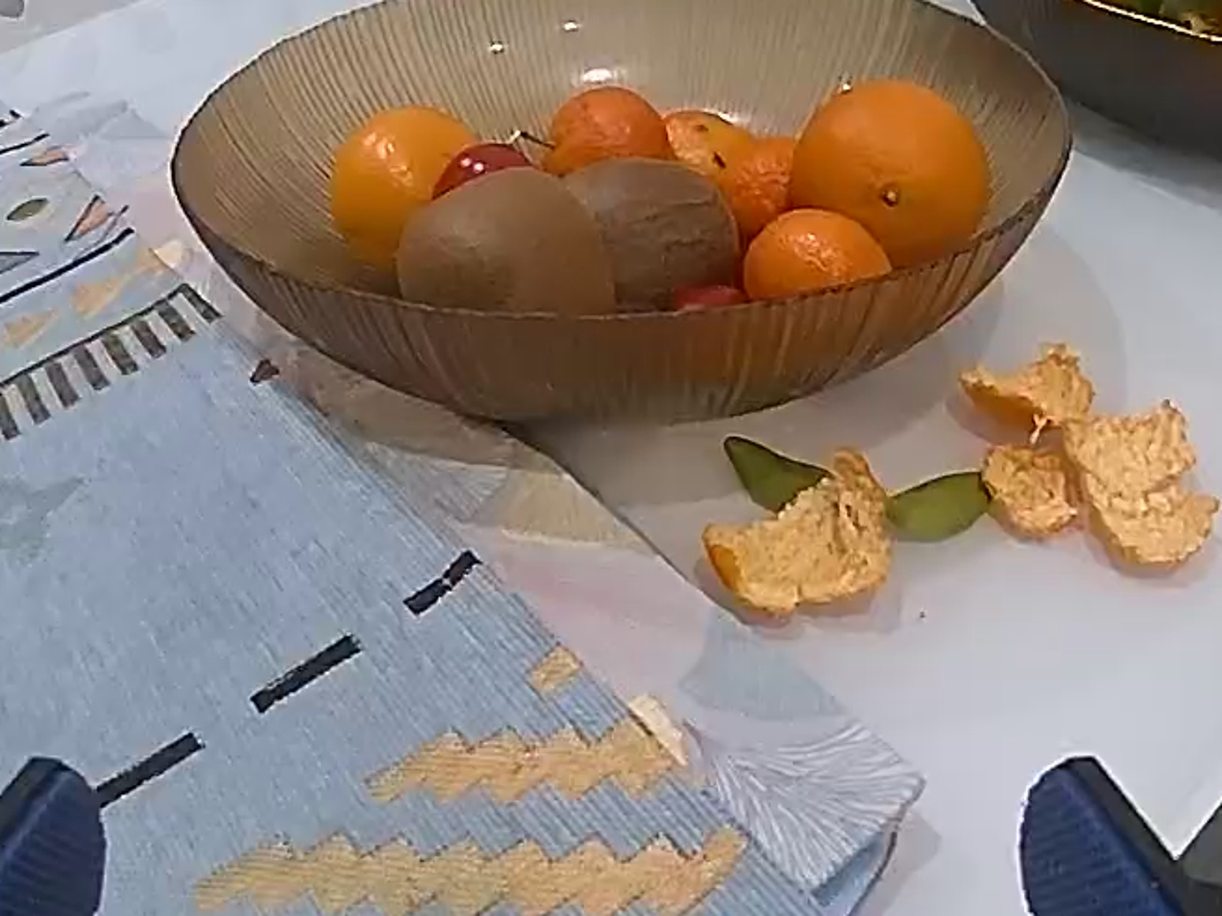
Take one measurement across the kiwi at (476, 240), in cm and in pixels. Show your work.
Actual size: about 5.3 cm
Edge pixels: (400, 240), (605, 240)
Size in pixels = 605 - 400 = 205 px
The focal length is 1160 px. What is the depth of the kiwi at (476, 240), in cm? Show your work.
Distance = focal length * actual size / size in pixels = 1160 * 5.3 / 205 = 30.0 cm
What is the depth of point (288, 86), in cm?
38.9
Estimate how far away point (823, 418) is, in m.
0.320
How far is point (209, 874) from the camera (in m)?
0.205
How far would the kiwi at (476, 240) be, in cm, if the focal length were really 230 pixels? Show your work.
Distance = focal length * actual size / size in pixels = 230 * 5.3 / 205 = 5.9 cm
